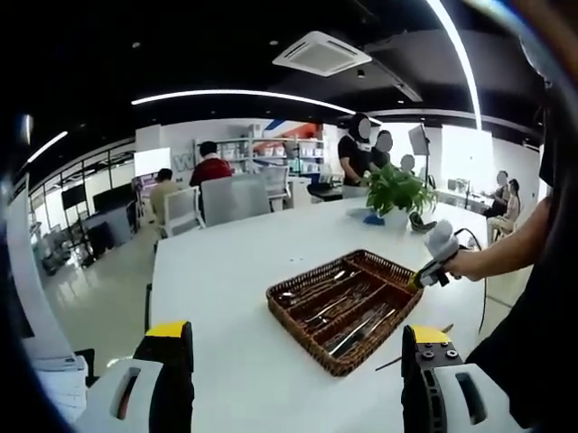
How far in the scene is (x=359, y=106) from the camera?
160.95 inches

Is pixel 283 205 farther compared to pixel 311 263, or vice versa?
pixel 283 205

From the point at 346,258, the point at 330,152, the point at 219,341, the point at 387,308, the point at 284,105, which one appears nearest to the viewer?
the point at 219,341

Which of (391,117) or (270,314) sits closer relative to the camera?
(270,314)

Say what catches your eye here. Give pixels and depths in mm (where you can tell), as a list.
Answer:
- basket [345,308]
- potted plant [395,192]: 797 mm

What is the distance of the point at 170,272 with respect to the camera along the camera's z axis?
54.0 centimetres

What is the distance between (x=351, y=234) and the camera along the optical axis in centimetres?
85.2

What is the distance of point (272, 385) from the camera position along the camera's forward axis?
0.760ft

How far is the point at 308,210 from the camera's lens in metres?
1.216

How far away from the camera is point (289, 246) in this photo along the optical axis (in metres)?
0.737

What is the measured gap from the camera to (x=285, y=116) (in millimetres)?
4391

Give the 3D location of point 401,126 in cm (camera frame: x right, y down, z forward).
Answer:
(285.5, -295.0, 417.7)

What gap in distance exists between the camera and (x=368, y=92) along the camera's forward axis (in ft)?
10.479

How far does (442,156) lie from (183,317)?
547.5 cm

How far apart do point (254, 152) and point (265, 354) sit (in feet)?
15.154

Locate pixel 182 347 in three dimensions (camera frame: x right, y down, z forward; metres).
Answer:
(-0.057, 0.056, 0.067)

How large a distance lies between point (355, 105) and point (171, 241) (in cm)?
507.3

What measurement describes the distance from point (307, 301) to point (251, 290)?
0.170m
